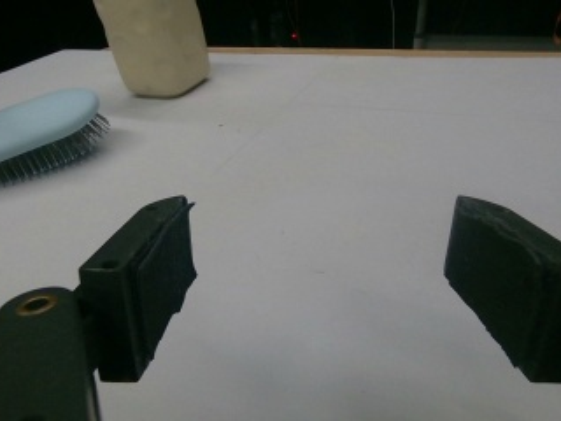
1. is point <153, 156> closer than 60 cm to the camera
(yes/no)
Yes.
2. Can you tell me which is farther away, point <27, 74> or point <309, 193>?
Point <27, 74>.
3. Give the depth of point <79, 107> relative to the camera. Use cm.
30.5 cm.
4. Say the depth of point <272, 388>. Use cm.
14.4 cm.
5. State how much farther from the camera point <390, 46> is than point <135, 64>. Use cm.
121.4 cm.
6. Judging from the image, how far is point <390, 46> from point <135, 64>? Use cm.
146.8 cm.
